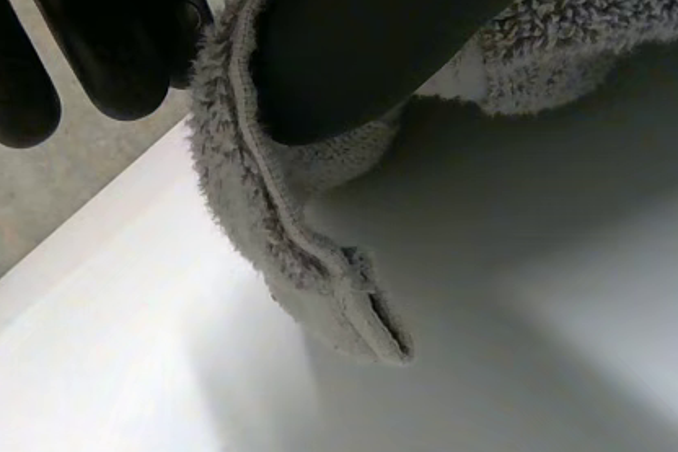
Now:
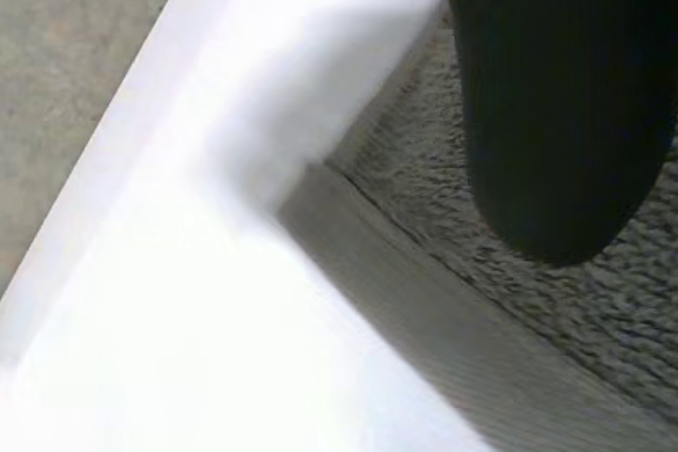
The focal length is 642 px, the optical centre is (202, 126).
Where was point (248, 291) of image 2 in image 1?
[208, 297]
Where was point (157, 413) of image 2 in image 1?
[119, 362]
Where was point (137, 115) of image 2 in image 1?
[166, 167]
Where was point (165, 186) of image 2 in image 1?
[172, 223]
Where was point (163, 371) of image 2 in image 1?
[132, 338]
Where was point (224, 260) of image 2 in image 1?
[198, 277]
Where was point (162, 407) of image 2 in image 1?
[124, 359]
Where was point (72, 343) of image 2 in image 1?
[63, 315]
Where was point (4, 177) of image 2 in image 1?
[42, 179]
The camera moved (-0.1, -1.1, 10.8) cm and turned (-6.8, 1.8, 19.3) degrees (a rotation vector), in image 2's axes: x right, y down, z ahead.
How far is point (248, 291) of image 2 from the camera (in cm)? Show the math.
Same point in image 1: (208, 297)
Lens distortion: small
With the camera's turn undone = (208, 297) rotated by (6.8, -1.8, -19.3) degrees = (231, 211)
Disparity in y = 211 - 291 = -80 px
Pixels from centre = 211 - 126 = 85 px
Depth = (focal length × move down - pixels from centre × move ahead) / disparity = (642 × (-1.1) - 85 × 10.8) / (-80) = (-706.2 - 918) / (-80) = -1624.2 / (-80) = 20.3 cm
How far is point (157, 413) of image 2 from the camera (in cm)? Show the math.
Same point in image 1: (119, 362)
Lens distortion: small
With the camera's turn undone = (119, 362) rotated by (6.8, -1.8, -19.3) degrees = (170, 297)
Disparity in y = 297 - 413 = -116 px
Pixels from centre = 297 - 126 = 171 px
Depth = (focal length × move down - pixels from centre × move ahead) / disparity = (642 × (-1.1) - 171 × 10.8) / (-116) = (-706.2 - 1846.8) / (-116) = -2553 / (-116) = 22.0 cm
